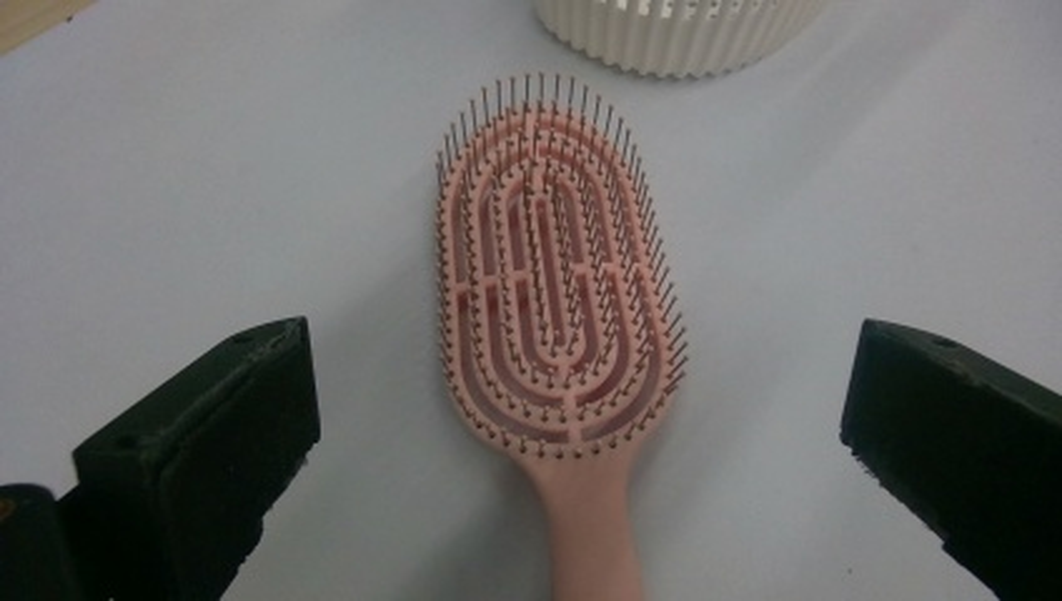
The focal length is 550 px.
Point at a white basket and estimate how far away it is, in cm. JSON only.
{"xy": [677, 38], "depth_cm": 19.5}
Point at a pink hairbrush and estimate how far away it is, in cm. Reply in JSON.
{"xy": [559, 316], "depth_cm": 17.3}
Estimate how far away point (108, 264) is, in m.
0.19
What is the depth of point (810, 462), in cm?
16.3
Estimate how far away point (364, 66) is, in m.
0.23
